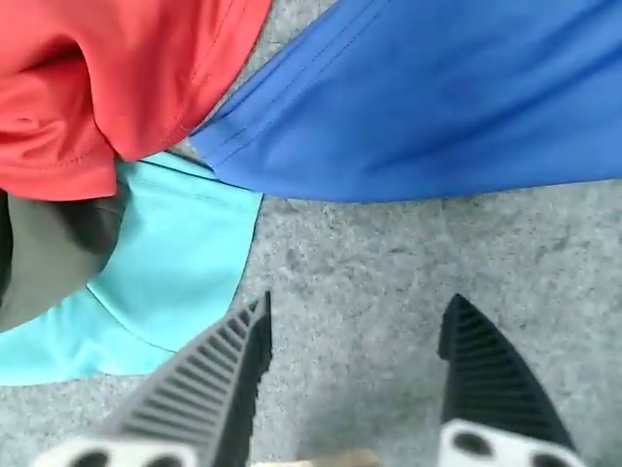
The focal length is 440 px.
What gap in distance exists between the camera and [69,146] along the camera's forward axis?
0.580ft

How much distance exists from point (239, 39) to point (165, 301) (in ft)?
0.453

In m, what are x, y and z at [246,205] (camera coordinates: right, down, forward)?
(-0.033, -0.015, 0.231)

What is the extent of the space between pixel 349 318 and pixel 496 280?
0.282 ft

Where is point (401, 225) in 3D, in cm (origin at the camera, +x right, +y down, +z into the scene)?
(5.1, -0.5, 24.4)

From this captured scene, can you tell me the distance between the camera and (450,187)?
0.240 m

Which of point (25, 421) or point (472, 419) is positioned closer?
point (472, 419)

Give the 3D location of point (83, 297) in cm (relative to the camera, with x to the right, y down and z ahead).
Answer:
(-11.6, 3.2, 22.6)

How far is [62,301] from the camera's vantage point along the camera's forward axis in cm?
22.6

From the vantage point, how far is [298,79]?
9.02 inches

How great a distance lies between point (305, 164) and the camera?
0.233m

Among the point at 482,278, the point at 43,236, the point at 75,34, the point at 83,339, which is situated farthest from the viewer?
the point at 482,278

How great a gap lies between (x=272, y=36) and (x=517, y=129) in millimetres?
139

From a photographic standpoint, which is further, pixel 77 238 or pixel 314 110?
pixel 314 110

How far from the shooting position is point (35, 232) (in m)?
0.196

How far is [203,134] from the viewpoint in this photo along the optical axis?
23.1 centimetres

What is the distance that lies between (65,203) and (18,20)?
0.087 meters

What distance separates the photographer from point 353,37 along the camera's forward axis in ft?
0.746

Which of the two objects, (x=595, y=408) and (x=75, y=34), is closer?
(x=75, y=34)

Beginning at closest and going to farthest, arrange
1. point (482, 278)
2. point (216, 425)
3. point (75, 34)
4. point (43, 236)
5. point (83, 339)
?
point (216, 425) < point (75, 34) < point (43, 236) < point (83, 339) < point (482, 278)

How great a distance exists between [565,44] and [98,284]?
27.2 centimetres

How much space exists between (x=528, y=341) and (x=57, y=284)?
0.251 meters

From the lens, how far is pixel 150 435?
78mm
